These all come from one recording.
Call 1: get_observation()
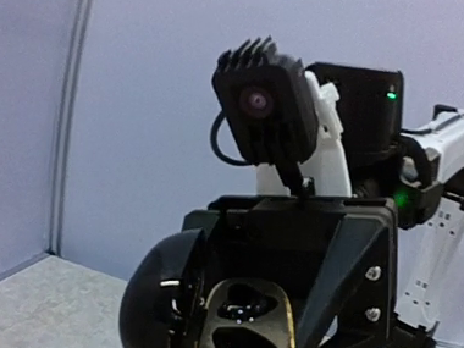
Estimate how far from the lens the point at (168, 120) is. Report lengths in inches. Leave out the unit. 33.5
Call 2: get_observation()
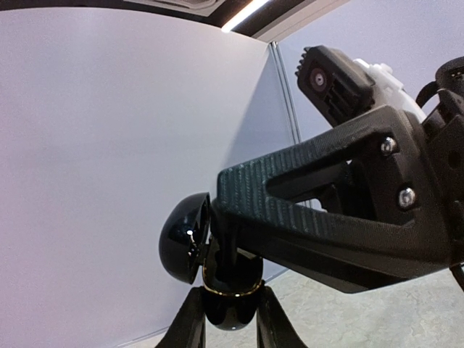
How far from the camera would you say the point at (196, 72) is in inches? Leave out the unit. 29.6
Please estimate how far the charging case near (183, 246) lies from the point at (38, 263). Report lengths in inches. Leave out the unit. 22.9
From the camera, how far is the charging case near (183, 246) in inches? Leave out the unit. 3.0
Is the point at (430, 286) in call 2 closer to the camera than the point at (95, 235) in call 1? Yes.
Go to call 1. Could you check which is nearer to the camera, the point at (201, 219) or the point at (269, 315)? point at (269, 315)
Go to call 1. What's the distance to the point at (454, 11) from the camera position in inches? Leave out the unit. 26.9
